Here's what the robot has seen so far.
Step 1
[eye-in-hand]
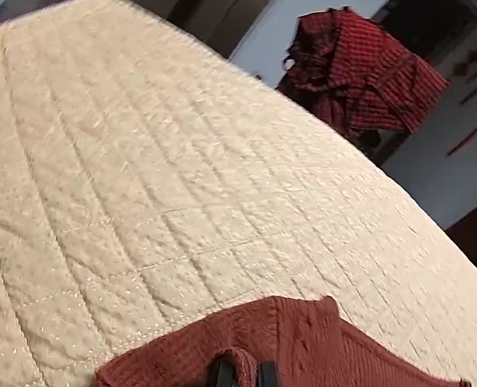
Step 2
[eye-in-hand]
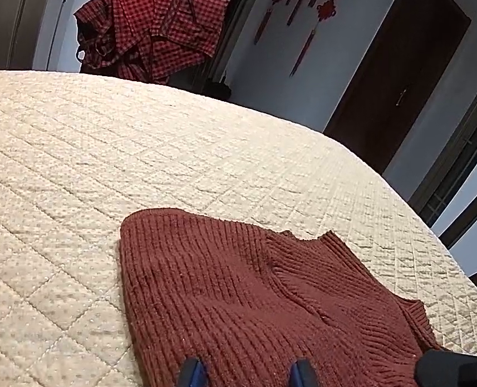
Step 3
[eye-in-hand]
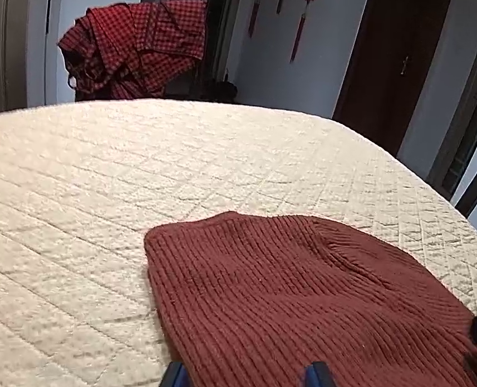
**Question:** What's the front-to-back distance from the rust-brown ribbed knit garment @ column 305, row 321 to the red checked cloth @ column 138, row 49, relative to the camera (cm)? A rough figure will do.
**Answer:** 83 centimeters

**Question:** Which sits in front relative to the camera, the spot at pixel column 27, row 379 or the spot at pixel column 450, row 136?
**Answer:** The spot at pixel column 27, row 379

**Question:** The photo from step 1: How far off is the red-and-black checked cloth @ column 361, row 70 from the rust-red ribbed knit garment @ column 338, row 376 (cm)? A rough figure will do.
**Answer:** 91 centimeters

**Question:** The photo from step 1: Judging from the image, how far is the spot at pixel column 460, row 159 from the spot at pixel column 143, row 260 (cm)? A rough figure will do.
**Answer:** 261 centimeters

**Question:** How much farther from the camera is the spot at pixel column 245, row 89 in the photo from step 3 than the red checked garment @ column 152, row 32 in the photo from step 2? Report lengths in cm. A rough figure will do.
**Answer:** 224 centimeters

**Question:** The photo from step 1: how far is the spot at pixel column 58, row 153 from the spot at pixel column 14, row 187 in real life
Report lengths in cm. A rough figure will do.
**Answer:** 4 centimeters

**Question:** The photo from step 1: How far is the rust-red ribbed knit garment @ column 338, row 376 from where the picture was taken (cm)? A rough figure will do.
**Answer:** 15 centimeters

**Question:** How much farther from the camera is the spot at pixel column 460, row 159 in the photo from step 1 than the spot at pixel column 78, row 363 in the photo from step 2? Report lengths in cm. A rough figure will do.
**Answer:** 202 centimeters

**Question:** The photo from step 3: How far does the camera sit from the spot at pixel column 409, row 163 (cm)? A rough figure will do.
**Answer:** 268 centimeters

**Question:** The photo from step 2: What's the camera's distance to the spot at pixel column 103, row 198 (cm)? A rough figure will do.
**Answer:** 25 centimeters

